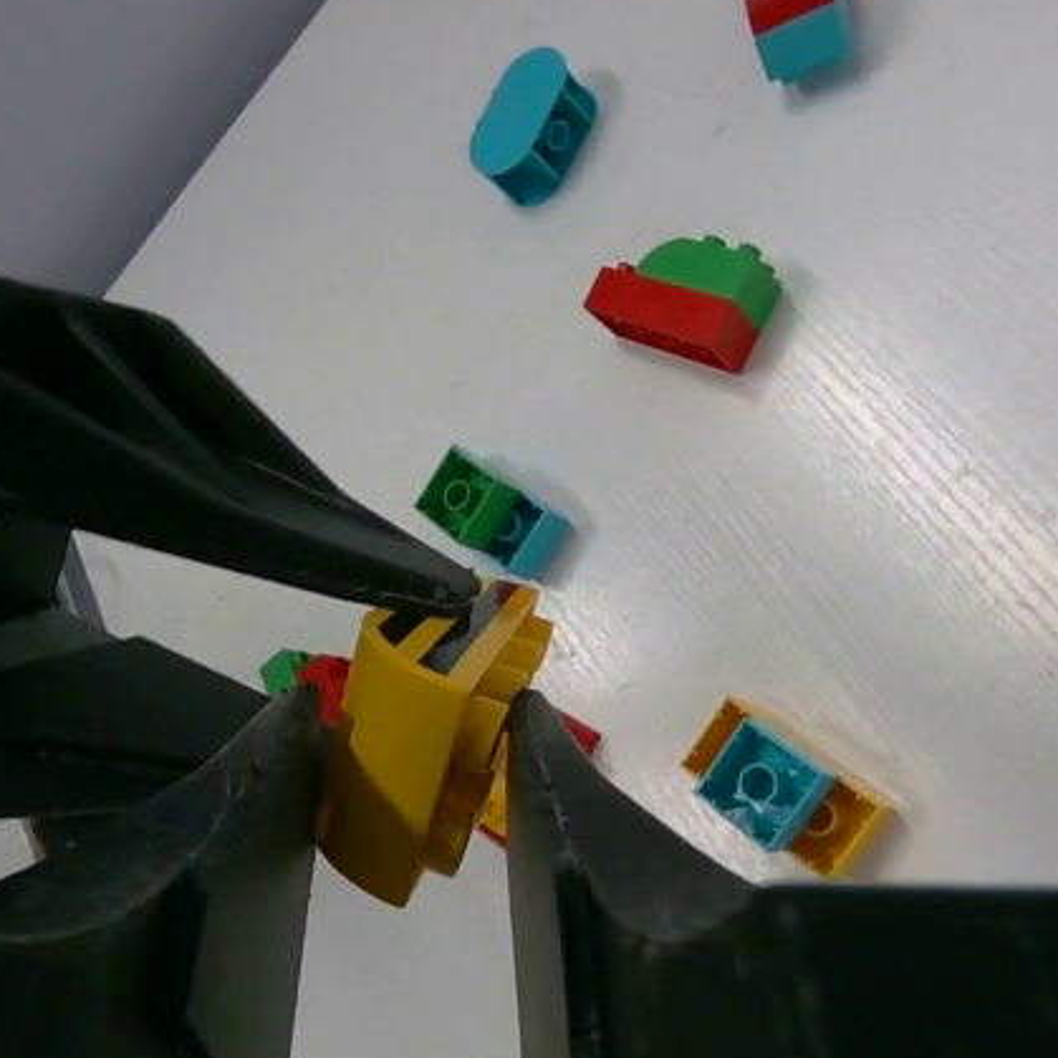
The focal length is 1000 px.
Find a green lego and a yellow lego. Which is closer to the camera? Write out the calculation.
Green lego: at (718, 268), depth ≈ 37.8 cm
Yellow lego: at (433, 690), depth ≈ 12.8 cm
Comparison: 12.8 < 37.8
Closer to the camera: yellow lego
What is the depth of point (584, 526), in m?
0.426
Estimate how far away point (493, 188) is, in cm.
49.5
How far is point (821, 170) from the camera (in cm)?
39.4
